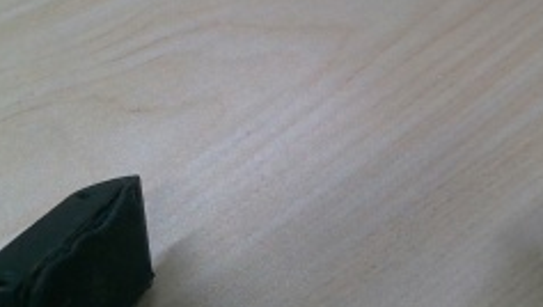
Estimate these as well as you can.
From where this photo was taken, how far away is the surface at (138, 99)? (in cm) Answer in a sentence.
From where the picture was taken, the surface at (138, 99) is about 12 centimeters away.
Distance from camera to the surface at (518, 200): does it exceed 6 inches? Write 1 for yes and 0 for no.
0
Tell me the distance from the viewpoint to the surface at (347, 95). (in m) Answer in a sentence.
The surface at (347, 95) lies at roughly 0.12 meters from the camera.
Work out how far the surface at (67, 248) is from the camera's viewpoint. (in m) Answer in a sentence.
In this image, the depth of the surface at (67, 248) is roughly 0.07 meters.
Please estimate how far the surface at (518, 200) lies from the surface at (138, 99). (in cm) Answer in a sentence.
Going straight from the surface at (518, 200) to the surface at (138, 99) covers 9 centimeters.
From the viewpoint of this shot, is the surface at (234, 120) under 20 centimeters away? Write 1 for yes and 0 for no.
1
